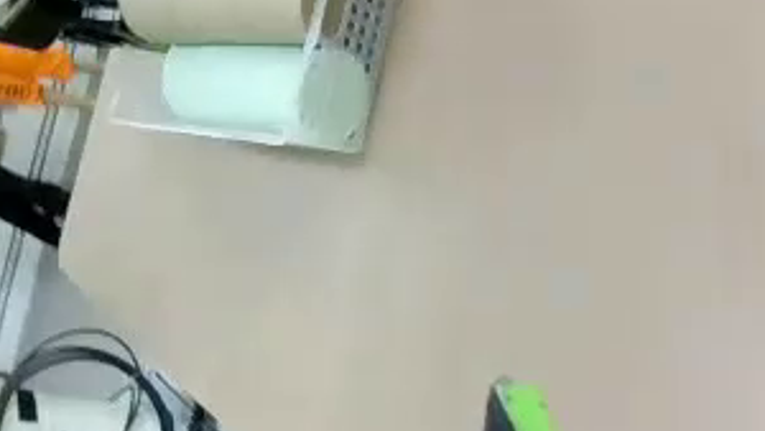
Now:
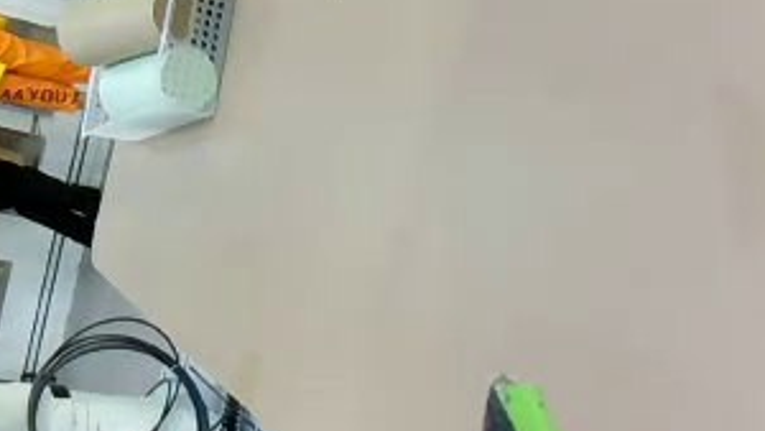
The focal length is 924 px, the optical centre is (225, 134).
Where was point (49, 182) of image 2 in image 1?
[10, 177]
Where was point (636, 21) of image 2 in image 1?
[634, 53]
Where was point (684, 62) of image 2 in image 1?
[683, 97]
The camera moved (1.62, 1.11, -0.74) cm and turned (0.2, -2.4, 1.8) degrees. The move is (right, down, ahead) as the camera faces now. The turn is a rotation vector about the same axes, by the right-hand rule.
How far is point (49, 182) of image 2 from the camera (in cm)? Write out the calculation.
Same point in image 1: (10, 177)
Lens distortion: small
With the camera's turn undone = (10, 177) rotated by (-0.2, 2.4, -1.8) degrees = (52, 186)
Disparity in y = 186 - 182 = 4 px, too small to triangulate
Estimated depth ≈ 389.2 cm
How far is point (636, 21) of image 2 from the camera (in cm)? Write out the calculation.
Same point in image 1: (634, 53)
Lens distortion: too large to triangulate
Estimated depth ≈ 43.4 cm
